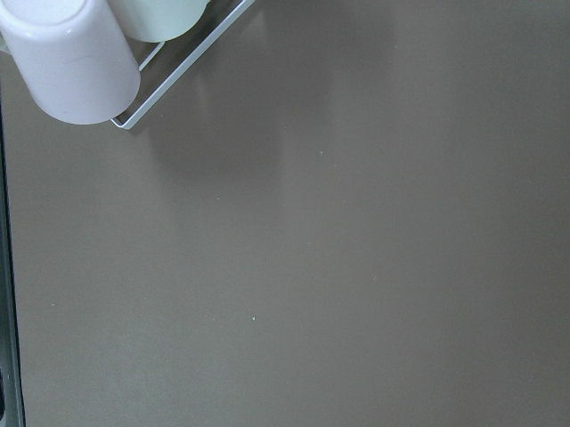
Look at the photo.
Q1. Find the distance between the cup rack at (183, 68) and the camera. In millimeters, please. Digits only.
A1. 371

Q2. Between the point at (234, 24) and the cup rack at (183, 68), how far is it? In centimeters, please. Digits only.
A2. 6.0

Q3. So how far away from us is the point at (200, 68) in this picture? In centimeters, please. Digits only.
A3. 37.4

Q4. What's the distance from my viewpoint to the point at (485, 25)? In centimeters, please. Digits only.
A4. 35.4

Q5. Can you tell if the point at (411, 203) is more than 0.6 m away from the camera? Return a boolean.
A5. false

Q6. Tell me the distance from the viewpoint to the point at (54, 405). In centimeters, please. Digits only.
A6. 40.6

